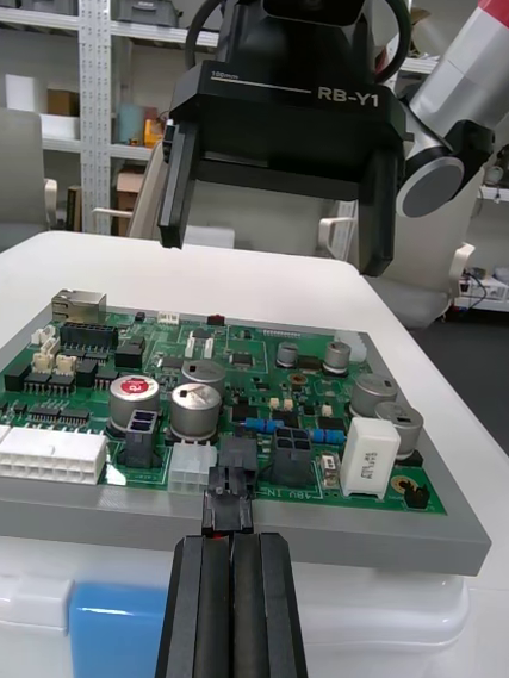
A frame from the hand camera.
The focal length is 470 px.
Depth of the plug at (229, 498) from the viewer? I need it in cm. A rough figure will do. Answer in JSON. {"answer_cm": 12}
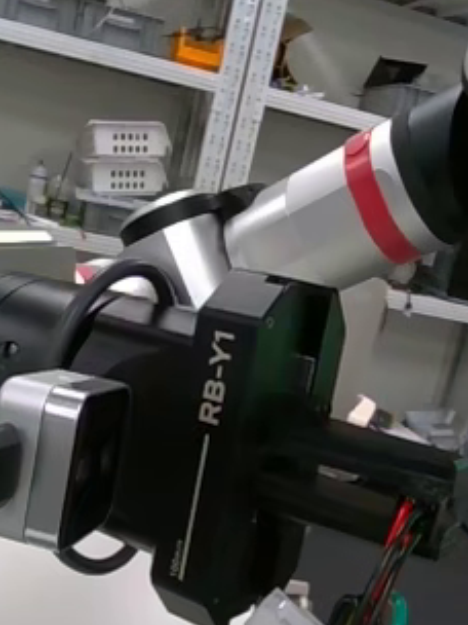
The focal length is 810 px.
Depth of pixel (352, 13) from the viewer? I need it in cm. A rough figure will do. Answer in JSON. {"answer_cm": 346}
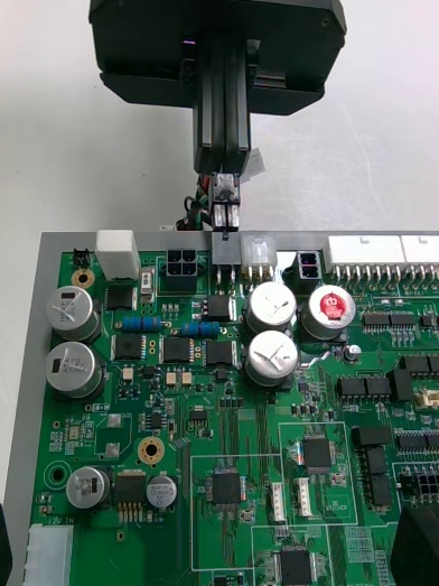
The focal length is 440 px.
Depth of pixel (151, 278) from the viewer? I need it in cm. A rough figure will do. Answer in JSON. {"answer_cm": 18}
